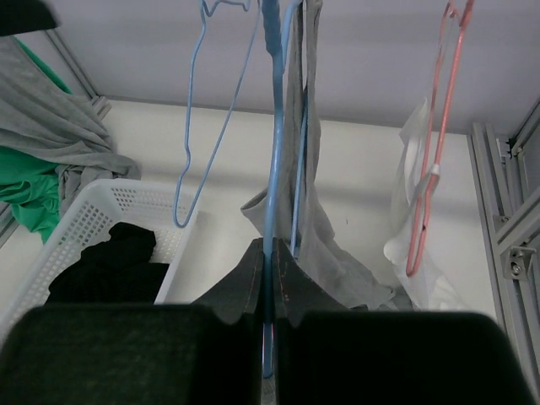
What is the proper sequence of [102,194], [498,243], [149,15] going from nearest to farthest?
1. [498,243]
2. [102,194]
3. [149,15]

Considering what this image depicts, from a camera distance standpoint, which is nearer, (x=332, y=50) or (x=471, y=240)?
(x=471, y=240)

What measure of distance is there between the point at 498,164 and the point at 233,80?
632mm

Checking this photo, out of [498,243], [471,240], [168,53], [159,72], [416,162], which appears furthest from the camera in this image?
[159,72]

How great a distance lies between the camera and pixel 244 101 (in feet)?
2.918

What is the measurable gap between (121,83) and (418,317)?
1.099 m

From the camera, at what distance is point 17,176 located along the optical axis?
2.208ft

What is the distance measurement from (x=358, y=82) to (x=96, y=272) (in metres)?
0.667

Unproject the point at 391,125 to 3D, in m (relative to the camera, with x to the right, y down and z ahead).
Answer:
(0.299, -0.203, 0.817)

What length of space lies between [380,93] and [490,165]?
0.279 meters

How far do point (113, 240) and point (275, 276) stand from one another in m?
0.640

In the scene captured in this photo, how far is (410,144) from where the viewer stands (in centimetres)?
44.1

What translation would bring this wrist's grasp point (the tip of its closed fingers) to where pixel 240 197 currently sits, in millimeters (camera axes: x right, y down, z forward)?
(-67, -39, 583)

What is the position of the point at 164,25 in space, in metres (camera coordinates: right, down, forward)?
(-0.249, -0.425, 0.766)

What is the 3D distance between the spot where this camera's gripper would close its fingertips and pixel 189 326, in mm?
117

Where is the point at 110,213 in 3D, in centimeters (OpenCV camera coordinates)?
(-34.6, 1.4, 70.8)

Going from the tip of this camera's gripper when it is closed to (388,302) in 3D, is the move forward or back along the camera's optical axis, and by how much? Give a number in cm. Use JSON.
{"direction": "forward", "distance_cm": 38.9}

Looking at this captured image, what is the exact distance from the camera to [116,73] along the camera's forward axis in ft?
3.074

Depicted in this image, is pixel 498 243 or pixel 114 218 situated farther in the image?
pixel 114 218

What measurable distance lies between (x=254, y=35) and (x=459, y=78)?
44.1cm

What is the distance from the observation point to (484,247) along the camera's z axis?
23.42 inches

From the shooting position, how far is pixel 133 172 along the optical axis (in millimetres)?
794

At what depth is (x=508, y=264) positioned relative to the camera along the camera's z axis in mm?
528

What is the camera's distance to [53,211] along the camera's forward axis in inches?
29.31

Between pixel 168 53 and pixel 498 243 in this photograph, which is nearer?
pixel 498 243

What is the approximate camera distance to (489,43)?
610 millimetres

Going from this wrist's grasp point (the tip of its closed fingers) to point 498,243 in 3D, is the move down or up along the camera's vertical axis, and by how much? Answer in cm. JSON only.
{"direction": "down", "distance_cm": 4.4}
